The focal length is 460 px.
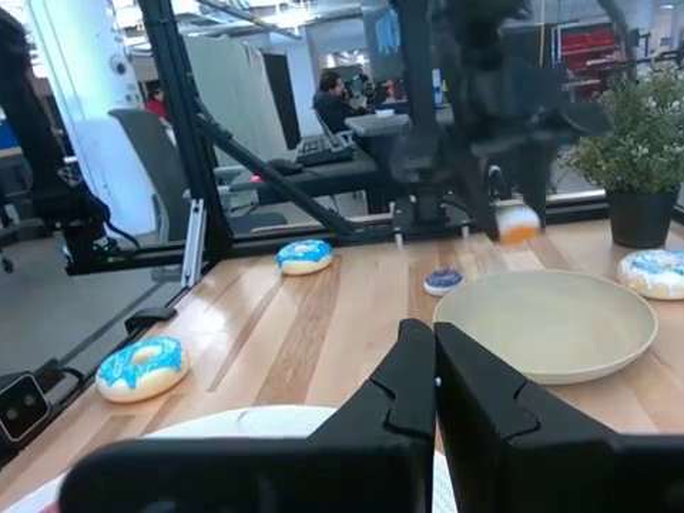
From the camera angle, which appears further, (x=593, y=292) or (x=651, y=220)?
(x=651, y=220)

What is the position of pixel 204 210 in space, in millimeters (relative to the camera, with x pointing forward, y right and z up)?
(769, -219, 74)

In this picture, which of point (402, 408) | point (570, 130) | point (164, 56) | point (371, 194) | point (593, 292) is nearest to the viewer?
point (402, 408)

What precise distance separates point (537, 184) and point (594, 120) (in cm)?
7.0

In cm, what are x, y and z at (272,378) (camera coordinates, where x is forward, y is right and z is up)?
(44.2, -6.4, -11.5)

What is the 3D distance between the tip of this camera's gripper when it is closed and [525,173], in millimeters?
307

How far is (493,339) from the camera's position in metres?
0.426

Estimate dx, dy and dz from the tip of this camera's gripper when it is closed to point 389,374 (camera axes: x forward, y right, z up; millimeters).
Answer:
(-31, -13, 0)

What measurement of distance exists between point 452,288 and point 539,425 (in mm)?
487

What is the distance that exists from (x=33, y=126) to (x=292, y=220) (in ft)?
1.410

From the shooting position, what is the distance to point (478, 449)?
6.8 cm

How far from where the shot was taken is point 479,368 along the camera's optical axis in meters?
0.077

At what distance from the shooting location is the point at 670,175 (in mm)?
499

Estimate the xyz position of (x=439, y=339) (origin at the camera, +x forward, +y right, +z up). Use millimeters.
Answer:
(93, 20, -17)

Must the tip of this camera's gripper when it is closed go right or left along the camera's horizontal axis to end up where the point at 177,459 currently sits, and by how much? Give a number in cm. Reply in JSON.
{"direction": "left", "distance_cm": 3.4}

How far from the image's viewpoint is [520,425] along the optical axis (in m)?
0.059

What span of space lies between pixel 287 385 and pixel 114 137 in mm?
3539

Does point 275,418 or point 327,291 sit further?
point 327,291

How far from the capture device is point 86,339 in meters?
2.287

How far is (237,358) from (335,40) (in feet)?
12.390

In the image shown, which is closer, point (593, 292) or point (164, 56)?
point (593, 292)

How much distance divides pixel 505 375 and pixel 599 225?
2.339ft

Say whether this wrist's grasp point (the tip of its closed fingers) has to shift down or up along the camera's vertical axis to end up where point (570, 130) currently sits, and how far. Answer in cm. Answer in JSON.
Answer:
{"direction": "up", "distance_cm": 12.1}

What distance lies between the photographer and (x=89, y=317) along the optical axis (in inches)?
100.72

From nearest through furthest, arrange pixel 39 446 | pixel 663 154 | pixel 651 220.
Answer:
1. pixel 39 446
2. pixel 663 154
3. pixel 651 220

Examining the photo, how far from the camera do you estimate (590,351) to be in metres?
0.378

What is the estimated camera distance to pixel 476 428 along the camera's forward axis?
0.069m
